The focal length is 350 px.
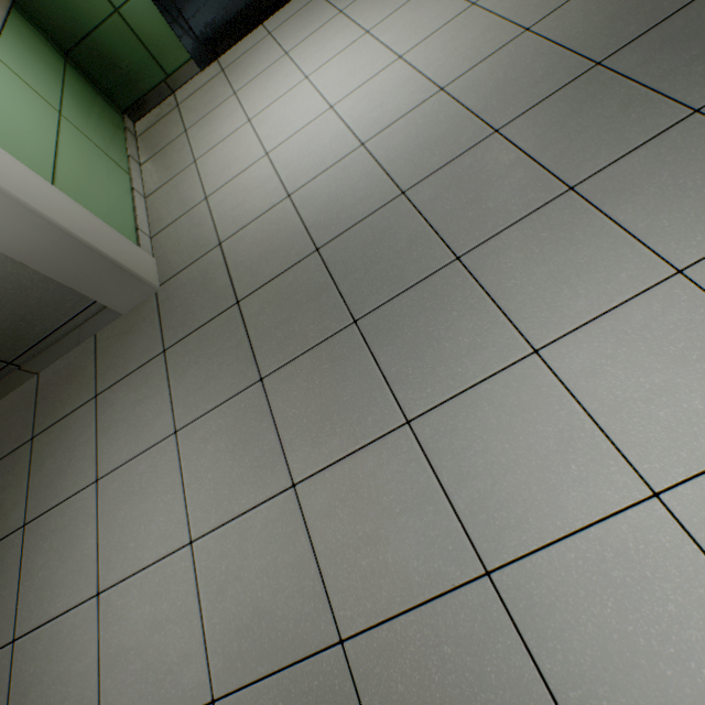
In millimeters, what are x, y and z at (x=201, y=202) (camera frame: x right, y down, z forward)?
(-1021, -1013, 2375)

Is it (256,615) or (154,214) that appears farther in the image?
(154,214)

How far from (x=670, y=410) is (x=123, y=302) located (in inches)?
102

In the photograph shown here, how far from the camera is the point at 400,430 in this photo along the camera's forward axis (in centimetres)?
127

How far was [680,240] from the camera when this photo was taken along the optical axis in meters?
1.17

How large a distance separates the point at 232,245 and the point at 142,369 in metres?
0.86

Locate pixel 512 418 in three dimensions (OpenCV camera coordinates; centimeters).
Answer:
(52, 21, 115)

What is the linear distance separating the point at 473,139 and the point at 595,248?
0.82m

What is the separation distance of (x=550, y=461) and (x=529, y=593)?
365 mm

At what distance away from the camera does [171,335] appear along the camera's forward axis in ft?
6.43

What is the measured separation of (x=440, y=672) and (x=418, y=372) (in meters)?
0.88

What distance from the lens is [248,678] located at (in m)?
1.15

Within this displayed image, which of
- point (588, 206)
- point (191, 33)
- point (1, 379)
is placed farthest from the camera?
point (191, 33)

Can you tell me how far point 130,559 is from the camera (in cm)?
150

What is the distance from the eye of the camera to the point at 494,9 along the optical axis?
6.55ft

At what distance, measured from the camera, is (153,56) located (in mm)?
3049

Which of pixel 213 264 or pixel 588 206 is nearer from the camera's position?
pixel 588 206

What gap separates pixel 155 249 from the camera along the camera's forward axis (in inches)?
92.9

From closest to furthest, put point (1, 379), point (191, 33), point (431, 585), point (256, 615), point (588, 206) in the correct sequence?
1. point (431, 585)
2. point (256, 615)
3. point (588, 206)
4. point (1, 379)
5. point (191, 33)

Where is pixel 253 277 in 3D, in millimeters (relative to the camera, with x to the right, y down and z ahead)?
(-528, -404, 1888)

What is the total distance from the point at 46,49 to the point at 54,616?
3.69 metres

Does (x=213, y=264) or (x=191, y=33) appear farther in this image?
(x=191, y=33)

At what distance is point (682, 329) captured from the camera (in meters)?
1.07
